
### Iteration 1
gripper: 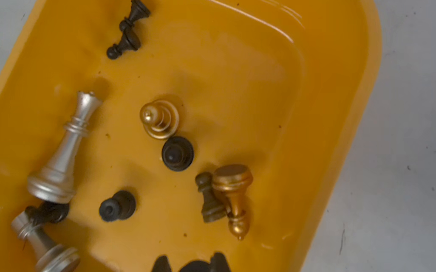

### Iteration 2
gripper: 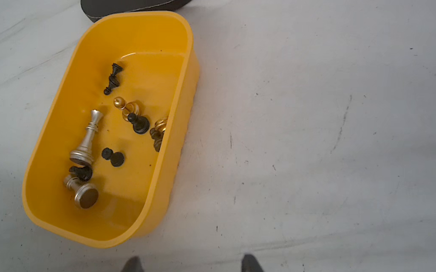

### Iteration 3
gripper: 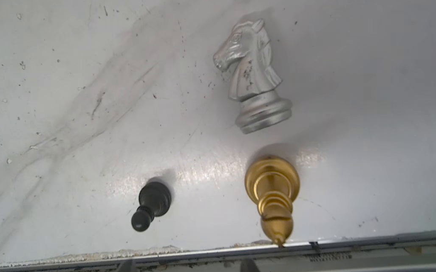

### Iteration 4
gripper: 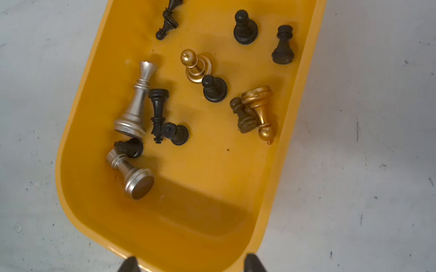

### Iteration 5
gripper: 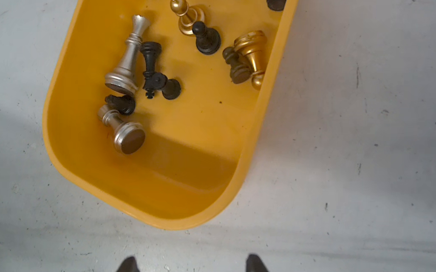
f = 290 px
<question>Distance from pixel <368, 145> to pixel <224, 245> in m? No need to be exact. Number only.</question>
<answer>0.12</answer>
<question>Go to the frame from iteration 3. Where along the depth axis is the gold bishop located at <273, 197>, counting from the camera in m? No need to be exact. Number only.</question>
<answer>0.14</answer>
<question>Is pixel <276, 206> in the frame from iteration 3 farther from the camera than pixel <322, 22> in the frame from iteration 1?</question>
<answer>No</answer>
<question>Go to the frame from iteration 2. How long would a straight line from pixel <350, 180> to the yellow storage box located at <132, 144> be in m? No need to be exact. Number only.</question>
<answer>0.24</answer>
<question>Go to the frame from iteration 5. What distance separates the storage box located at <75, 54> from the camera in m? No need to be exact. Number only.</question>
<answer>0.21</answer>
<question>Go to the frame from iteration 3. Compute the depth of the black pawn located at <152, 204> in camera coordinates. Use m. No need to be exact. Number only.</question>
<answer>0.17</answer>
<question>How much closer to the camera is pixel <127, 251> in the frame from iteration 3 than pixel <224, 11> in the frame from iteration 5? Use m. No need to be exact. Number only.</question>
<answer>0.03</answer>
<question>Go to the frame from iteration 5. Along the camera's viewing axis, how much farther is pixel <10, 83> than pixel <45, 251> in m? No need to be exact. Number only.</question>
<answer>0.05</answer>
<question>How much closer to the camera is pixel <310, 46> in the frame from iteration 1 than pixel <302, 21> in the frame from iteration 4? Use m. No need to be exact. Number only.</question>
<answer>0.06</answer>
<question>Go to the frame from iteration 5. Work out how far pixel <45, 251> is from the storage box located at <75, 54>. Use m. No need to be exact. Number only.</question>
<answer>0.18</answer>
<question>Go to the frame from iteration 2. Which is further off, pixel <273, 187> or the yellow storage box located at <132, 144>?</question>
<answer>yellow storage box located at <132, 144></answer>
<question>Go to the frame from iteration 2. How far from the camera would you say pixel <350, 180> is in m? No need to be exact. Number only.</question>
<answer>0.28</answer>
